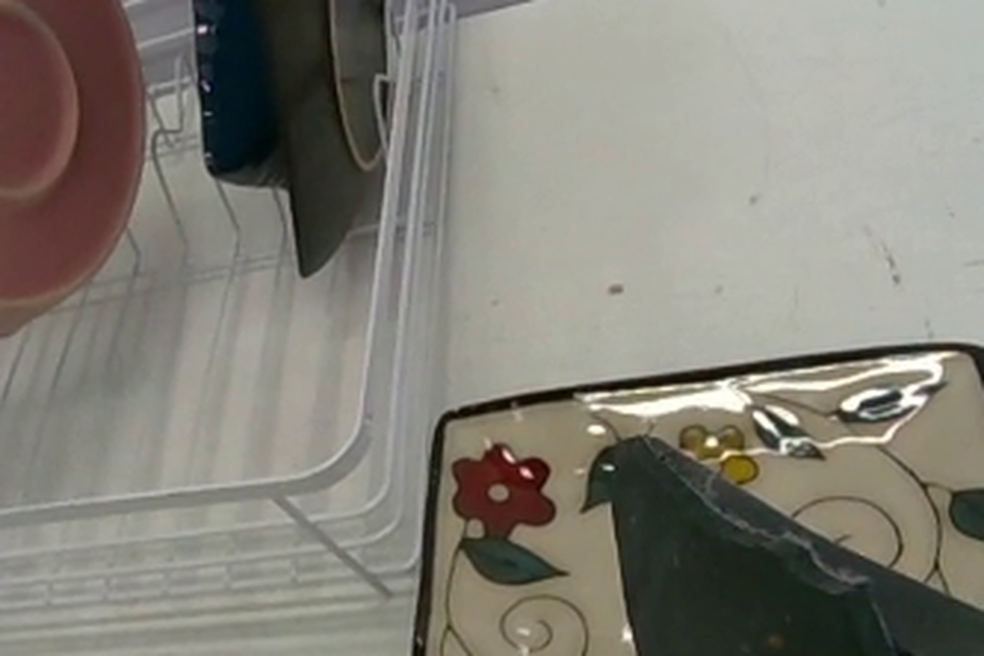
Prompt: Along the image's horizontal axis, which side of the dish rack @ (199, 438) do the jaws fall on?
1: right
2: left
Response: 1

Prompt: Quick check: if the gripper pushes 40 cm straight ahead, do the fingertips stop short of the dish rack @ (199, 438)?
1: No
2: Yes
Response: 1

